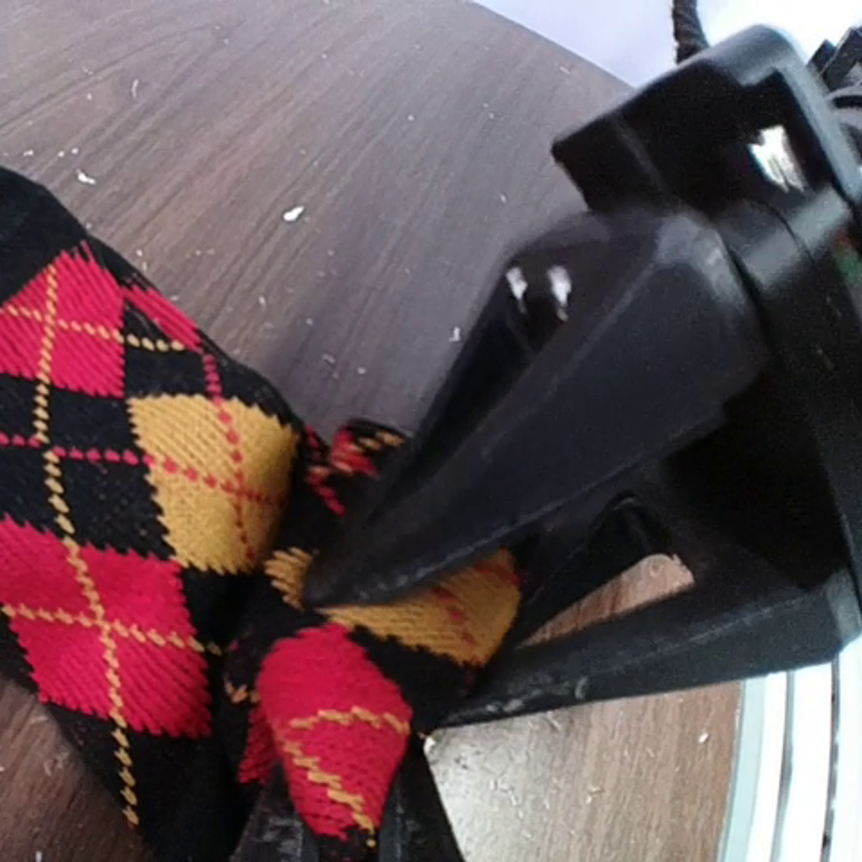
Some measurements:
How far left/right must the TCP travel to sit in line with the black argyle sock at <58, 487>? That's 0.051 metres to the left.
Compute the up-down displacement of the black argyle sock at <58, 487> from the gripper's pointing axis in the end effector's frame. The black argyle sock at <58, 487> is 0.040 metres up.
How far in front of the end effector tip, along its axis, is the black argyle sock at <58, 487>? 0.022 metres more.
